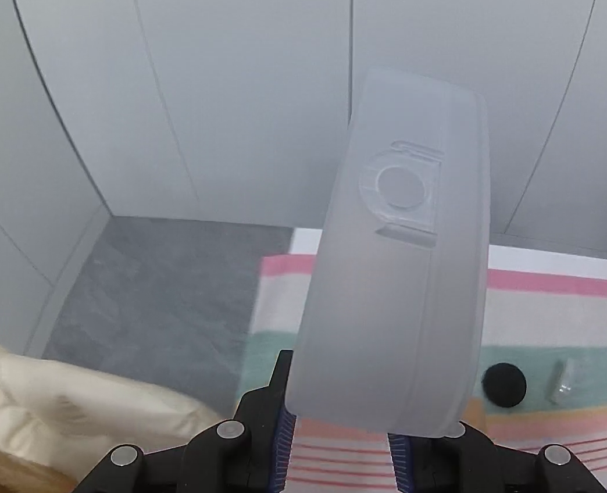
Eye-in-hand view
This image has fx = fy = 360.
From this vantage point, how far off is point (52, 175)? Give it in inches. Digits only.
35.9
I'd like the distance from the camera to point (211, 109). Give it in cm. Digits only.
81.1
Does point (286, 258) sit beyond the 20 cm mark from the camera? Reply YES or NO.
YES
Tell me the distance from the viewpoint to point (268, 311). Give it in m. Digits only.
0.429
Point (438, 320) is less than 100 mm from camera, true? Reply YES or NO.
YES
